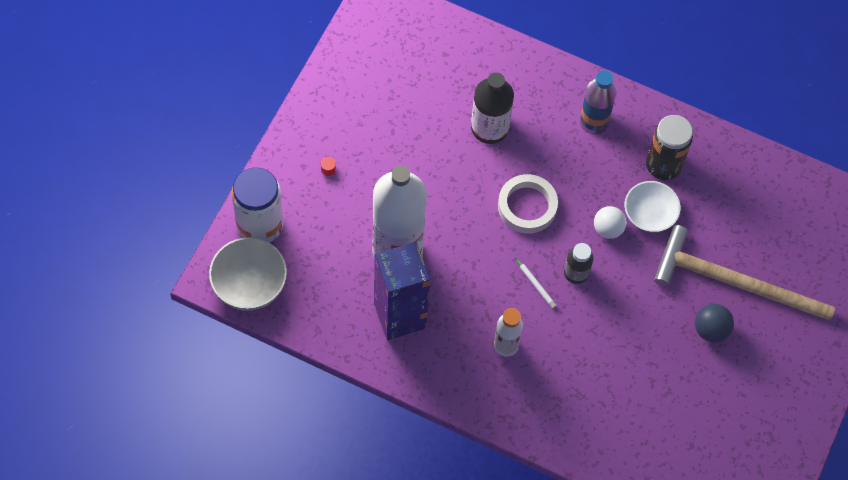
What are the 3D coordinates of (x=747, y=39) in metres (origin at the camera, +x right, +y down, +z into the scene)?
(0.795, -0.493, 4.473)

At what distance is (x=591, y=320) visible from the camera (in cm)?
314.9

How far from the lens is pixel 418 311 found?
3.047 m

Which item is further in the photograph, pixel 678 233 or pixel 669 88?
pixel 669 88

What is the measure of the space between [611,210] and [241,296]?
660 mm

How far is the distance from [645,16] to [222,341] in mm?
1326

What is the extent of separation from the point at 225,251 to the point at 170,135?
1238 mm

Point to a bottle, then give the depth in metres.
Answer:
(508, 332), 3.026 metres

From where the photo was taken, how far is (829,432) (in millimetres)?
3078

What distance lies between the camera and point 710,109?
439.0 cm

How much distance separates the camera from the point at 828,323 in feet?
10.366

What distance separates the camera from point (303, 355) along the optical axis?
3.108 meters

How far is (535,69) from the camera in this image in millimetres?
3350

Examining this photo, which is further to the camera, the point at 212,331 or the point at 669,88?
the point at 669,88

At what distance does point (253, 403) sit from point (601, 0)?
134.0 cm

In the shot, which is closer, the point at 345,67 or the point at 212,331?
the point at 345,67

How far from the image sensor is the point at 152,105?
4350 millimetres

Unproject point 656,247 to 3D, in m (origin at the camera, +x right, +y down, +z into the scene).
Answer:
(0.410, 0.013, 3.210)
